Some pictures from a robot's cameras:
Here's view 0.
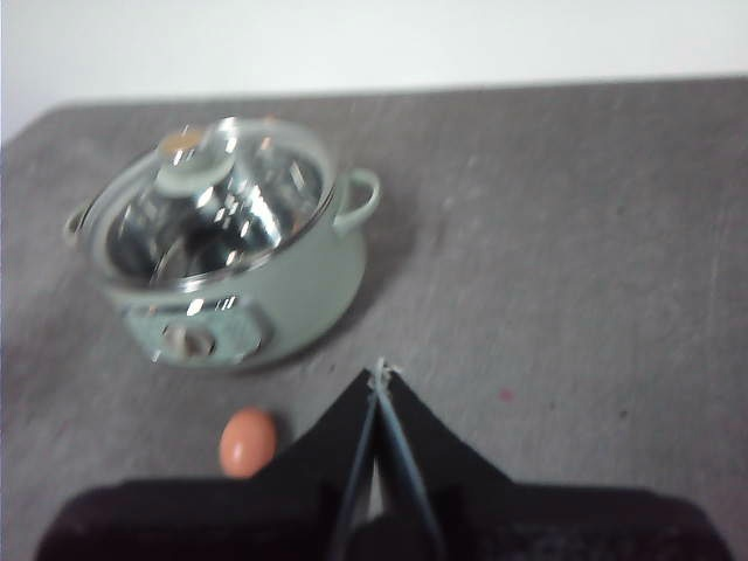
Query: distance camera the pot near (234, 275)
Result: Its depth is about 404 millimeters.
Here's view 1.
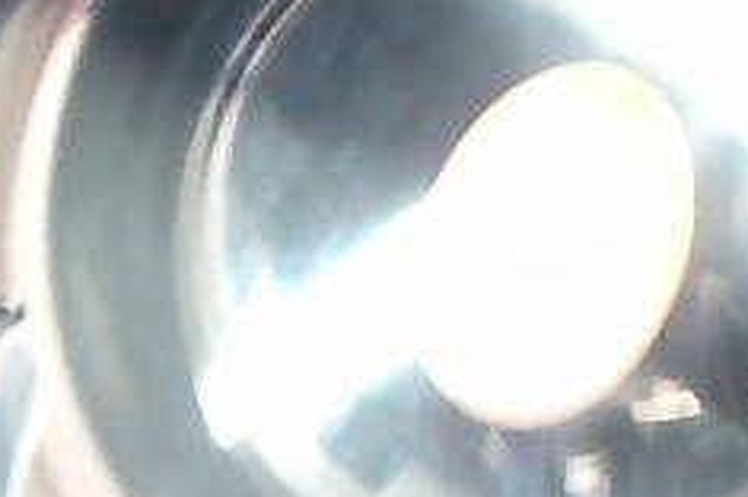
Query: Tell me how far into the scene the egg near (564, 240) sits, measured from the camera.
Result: It's about 280 millimeters away.
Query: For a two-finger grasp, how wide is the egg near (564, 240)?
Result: About 53 millimeters, judging by the image.
